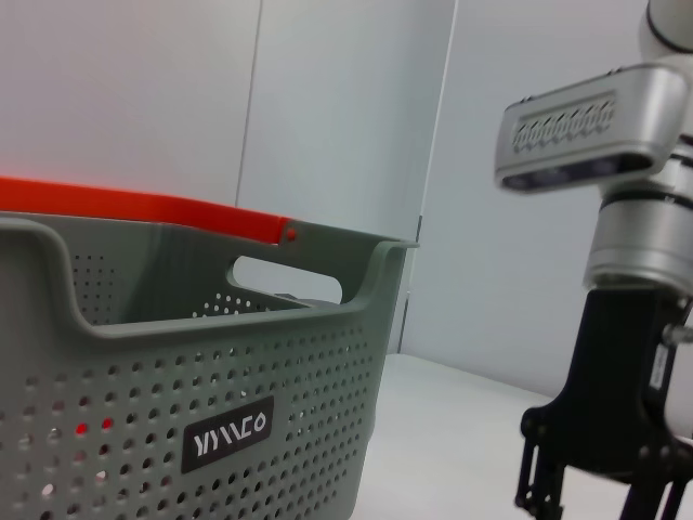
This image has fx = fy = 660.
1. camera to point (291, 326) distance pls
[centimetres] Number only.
32.4
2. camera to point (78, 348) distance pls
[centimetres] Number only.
22.9
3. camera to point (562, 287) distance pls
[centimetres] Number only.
87.6
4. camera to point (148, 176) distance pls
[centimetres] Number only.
55.4
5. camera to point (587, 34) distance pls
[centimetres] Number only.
85.0
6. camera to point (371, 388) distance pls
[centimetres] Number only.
42.0
